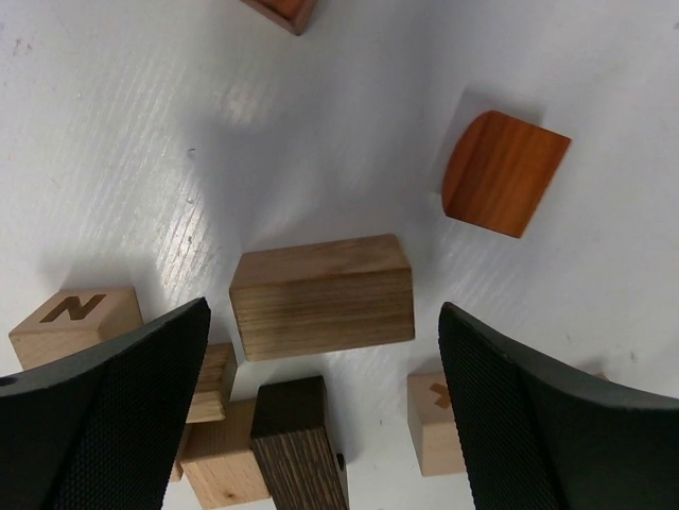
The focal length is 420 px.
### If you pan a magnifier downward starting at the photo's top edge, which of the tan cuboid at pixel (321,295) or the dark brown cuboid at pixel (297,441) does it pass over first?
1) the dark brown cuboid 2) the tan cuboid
2

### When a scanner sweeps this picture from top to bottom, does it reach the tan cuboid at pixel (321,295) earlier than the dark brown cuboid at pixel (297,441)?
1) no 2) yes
2

